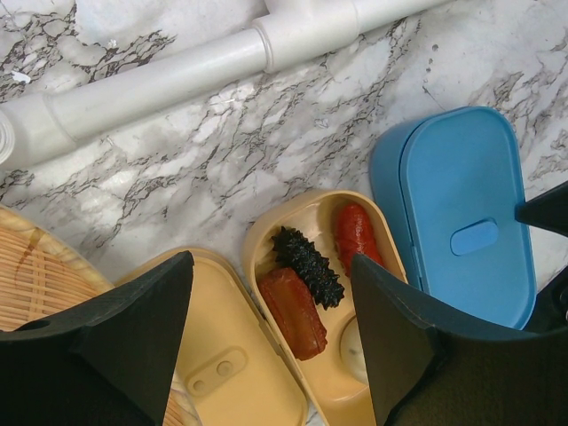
Would the centre of the photo get closer to the inner lid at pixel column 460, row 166 if the inner lid were nudged slightly rightward?
Answer: No
Would the inner lid be right of centre in a horizontally flipped copy of this image?
Answer: No
Turn the image a quarter turn counterclockwise. Which of the red sausage at pixel column 353, row 228 or the brownish-red sausage at pixel column 287, row 296 would then be further left?
Answer: The red sausage
